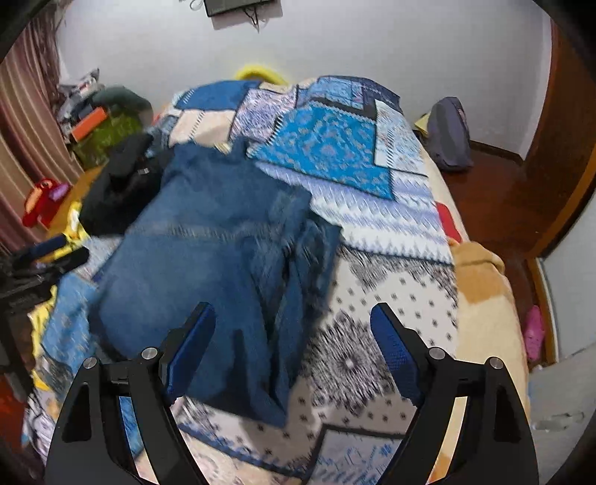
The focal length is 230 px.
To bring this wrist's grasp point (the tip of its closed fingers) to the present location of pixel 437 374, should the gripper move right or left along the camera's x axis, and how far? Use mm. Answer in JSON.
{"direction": "right", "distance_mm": 47}

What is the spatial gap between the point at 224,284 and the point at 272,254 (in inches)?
1.80

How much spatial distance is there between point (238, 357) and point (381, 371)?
0.441 feet

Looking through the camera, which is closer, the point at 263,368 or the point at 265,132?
the point at 263,368

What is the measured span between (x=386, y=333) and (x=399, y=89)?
1515 mm

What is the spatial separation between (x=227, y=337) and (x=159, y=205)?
0.18m

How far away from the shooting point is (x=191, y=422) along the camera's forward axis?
140 millimetres

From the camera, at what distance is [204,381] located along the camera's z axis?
14.0 centimetres

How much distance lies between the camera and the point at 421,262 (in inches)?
9.95

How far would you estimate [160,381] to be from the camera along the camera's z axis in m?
0.06

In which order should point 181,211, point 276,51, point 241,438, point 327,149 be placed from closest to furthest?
point 241,438, point 181,211, point 327,149, point 276,51

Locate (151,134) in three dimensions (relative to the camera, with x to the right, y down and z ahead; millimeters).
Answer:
(-359, -290, 460)

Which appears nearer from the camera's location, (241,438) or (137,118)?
(241,438)

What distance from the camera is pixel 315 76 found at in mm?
1086

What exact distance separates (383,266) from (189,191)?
0.805ft

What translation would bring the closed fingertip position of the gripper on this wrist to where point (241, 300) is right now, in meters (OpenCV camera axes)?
(-0.039, 0.005, 0.043)

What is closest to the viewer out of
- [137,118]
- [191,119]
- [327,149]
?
[327,149]

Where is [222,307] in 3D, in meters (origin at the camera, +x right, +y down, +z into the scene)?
(-0.053, 0.047, 0.169)

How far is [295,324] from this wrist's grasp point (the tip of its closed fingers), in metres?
0.06

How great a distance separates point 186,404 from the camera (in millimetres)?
152

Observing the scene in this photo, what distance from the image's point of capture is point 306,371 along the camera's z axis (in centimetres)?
19.2

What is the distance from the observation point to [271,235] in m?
0.20

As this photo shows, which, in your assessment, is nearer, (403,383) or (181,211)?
(403,383)

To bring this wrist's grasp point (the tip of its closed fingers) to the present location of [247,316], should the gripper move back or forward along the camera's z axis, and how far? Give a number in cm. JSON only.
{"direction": "forward", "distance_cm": 3.7}

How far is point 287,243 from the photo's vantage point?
0.641ft

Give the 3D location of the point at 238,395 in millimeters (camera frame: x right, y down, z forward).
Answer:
(-38, 108, 140)

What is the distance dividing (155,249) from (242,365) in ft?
0.47
